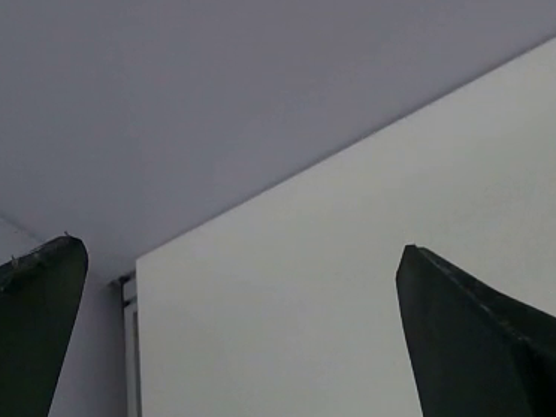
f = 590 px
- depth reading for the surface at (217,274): 54.4 centimetres.
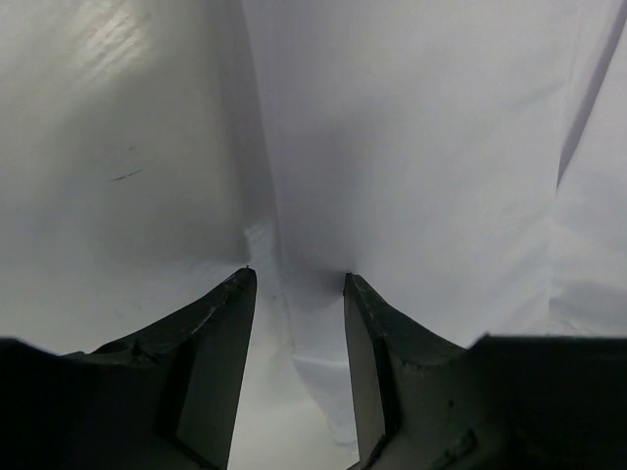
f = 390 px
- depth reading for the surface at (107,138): 11.9 centimetres.
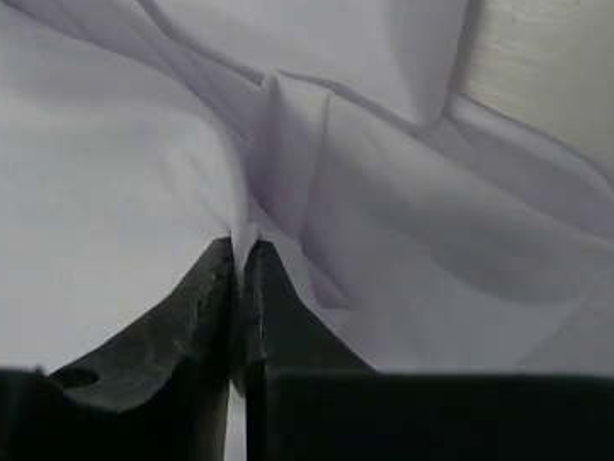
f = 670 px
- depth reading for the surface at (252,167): 17.1 centimetres.
